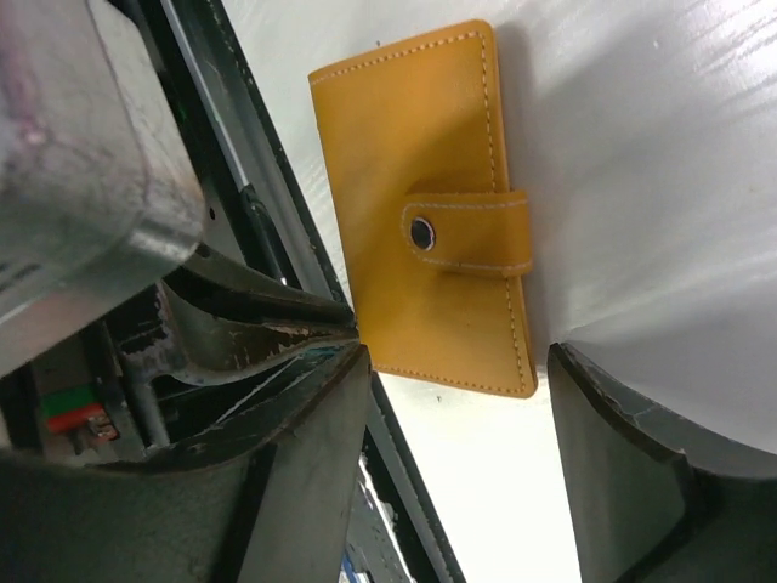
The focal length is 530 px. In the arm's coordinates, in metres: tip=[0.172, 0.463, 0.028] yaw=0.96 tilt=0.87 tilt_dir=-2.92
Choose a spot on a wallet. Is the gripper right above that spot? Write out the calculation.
Wallet: pixel (407, 100)
Spot straight below the gripper: (477, 342)
Gap right in the picture ≈ -0.024 m
Gap up in the picture ≈ 0.067 m
Picture right, in the arm's axes = (cos(yaw), sin(yaw)) = (cos(0.96), sin(0.96)) = (0.574, 0.819)
Picture up, in the arm's axes = (-sin(yaw), cos(yaw)) = (-0.819, 0.574)
Move = gap right × picture right + gap up × picture up = -0.024 × (0.574, 0.819) + 0.067 × (-0.819, 0.574) = (-0.069, 0.019) m
Target = tip + move = (0.172, 0.463) + (-0.069, 0.019) = (0.103, 0.482) m
Distance to move = √((-0.069)² + 0.019²) = 0.072 m
Lined up (within 0.02 m)? 0.072 ≥ 0.02, so no
